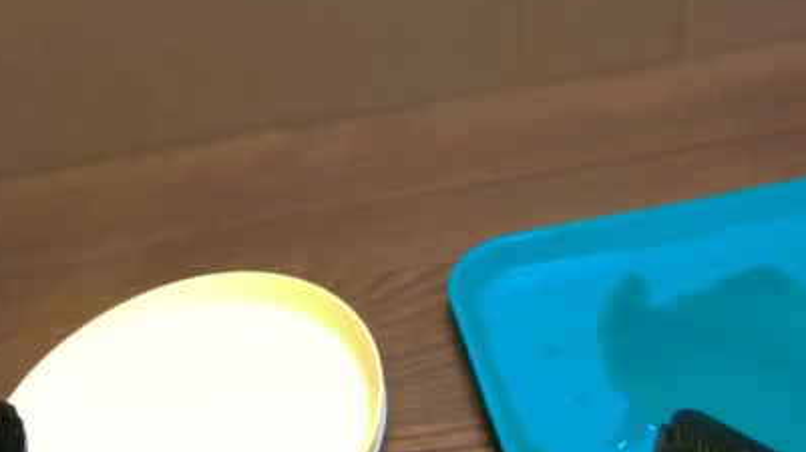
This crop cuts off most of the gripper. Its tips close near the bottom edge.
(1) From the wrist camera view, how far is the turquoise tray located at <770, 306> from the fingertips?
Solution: about 30.9 cm
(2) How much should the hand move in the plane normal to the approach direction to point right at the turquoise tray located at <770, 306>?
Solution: 21.1 cm right, then 11.2 cm down
